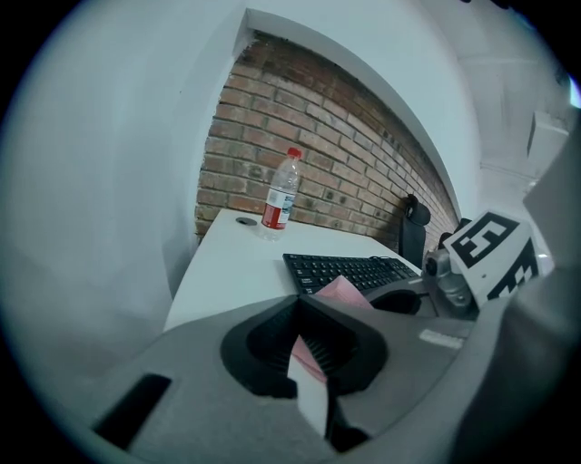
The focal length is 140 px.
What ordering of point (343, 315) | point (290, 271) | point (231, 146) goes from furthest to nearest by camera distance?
point (231, 146), point (290, 271), point (343, 315)

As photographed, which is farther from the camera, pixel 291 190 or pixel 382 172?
pixel 382 172

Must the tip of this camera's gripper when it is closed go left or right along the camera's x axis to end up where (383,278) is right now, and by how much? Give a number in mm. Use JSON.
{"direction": "right", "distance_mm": 194}

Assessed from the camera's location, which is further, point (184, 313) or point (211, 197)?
point (211, 197)

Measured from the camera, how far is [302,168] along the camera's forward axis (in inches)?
19.68

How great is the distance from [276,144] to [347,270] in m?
0.458

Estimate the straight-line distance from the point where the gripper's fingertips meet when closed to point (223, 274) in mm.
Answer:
142

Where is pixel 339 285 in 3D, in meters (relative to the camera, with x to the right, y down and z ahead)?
(0.046, 0.056, 0.128)

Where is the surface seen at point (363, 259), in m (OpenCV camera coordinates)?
(0.179, 0.076, 0.328)

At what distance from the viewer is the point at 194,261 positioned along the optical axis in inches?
7.48

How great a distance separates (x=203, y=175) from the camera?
1.308ft

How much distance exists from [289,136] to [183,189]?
0.394m

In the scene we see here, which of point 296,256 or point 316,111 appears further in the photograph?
point 316,111

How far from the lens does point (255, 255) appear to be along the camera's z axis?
266 millimetres

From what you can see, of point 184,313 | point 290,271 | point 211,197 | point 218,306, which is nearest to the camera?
point 184,313

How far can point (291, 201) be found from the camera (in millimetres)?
322

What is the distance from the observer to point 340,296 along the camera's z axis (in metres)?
0.123

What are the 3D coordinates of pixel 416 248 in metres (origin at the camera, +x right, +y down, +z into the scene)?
(0.806, 0.122, 0.727)

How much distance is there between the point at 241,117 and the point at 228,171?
0.193 metres

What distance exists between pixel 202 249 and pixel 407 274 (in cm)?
52.3

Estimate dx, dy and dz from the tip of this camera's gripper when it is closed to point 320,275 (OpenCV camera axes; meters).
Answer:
(0.034, 0.021, 0.110)

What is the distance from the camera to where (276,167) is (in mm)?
469

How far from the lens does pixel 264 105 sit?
367 millimetres

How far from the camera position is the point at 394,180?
26.86 inches

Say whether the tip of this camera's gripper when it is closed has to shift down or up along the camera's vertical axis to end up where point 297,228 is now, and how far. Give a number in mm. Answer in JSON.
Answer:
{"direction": "up", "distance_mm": 59}

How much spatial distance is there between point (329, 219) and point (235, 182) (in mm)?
433

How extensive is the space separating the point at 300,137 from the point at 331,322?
1.811 ft
